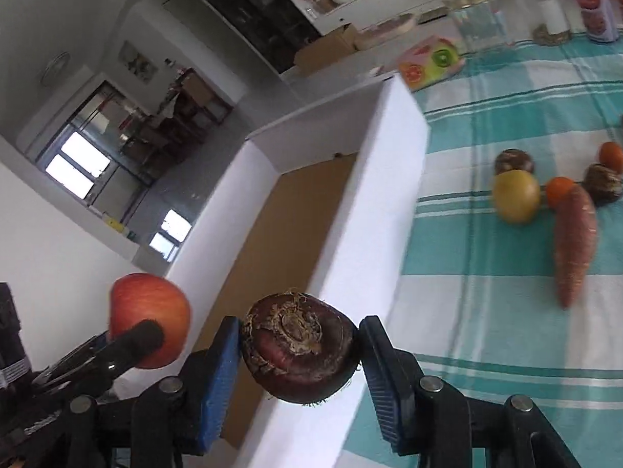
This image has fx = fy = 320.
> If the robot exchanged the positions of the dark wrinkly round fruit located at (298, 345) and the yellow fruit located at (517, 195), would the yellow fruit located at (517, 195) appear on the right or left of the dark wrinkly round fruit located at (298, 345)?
Left
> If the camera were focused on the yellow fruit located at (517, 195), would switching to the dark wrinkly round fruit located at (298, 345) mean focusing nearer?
Yes
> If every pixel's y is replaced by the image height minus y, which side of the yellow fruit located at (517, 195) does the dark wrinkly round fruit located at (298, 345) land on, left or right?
Left
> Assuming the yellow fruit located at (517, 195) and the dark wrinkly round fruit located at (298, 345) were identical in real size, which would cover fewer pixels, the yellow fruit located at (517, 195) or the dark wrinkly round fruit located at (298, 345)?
The yellow fruit
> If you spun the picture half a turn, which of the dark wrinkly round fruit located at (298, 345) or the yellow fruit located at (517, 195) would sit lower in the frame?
The yellow fruit
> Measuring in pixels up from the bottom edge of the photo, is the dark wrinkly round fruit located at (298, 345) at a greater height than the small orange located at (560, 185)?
No
